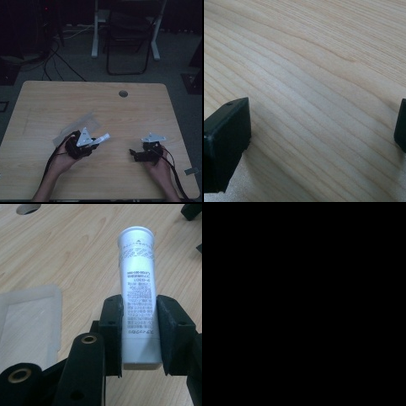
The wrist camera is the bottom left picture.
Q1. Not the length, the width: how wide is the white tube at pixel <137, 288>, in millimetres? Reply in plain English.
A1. Probably around 19 mm.

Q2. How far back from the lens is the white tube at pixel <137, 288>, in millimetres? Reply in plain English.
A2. The white tube at pixel <137, 288> sits about 103 mm away.

